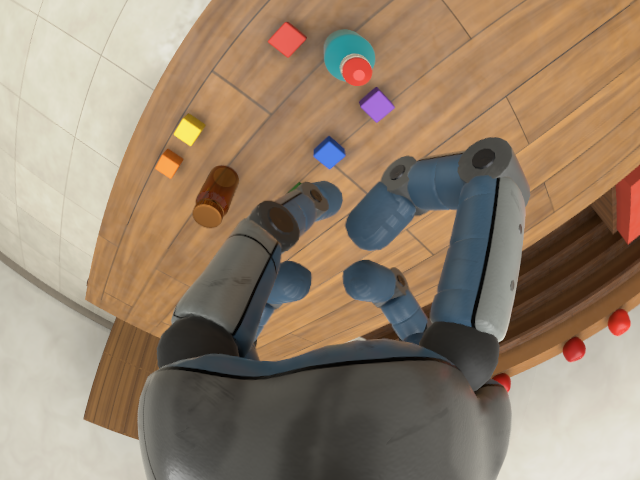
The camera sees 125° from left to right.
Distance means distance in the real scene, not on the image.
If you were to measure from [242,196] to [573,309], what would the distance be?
6.025 ft

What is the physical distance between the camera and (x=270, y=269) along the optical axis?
6.7 centimetres

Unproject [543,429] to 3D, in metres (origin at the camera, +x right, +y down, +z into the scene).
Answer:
(1.872, 1.587, 1.569)

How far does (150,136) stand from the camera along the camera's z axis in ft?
1.701

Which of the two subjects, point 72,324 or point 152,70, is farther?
point 72,324

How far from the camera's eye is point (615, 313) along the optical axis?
3.480 feet

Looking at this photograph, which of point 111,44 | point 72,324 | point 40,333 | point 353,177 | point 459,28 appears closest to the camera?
point 459,28

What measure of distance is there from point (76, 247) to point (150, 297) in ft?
6.307

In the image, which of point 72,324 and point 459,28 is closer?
point 459,28

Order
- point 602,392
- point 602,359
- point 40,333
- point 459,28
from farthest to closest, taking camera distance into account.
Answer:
1. point 40,333
2. point 602,359
3. point 602,392
4. point 459,28

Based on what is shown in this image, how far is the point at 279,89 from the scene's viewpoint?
1.535 feet

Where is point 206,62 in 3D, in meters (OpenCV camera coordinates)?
(-0.200, -0.313, 0.423)

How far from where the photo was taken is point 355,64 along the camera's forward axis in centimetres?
26.0

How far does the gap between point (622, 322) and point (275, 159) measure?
2.007 m

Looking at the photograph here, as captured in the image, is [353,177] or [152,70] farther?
[152,70]

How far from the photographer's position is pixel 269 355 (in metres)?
1.272

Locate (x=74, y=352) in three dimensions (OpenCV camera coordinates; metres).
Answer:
(-2.963, 1.358, 2.465)

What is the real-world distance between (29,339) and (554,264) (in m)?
5.084

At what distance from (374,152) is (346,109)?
0.354ft

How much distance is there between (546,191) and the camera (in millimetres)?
601

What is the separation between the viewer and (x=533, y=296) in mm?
1580

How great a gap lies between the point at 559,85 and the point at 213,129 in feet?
2.387

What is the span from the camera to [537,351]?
138.0 cm
